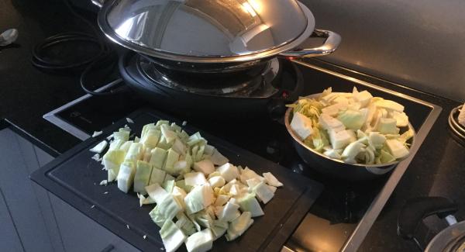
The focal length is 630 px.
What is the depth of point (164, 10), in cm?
96.6
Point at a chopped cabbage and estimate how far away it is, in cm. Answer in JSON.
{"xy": [142, 176], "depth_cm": 91.3}
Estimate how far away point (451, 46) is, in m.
1.139
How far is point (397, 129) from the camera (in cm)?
95.9
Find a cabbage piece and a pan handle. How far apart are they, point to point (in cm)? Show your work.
Cabbage piece: at (389, 105), depth ~ 99.9 cm
Pan handle: at (318, 50), depth ~ 96.0 cm
Gap across the image ~ 14.2 cm
Depth gap = 99.9 - 96.0 = 3.9 cm
Total distance = sqrt(gap across the image**2 + depth gap**2) = sqrt(14.2**2 + 3.9**2) = 14.7 cm
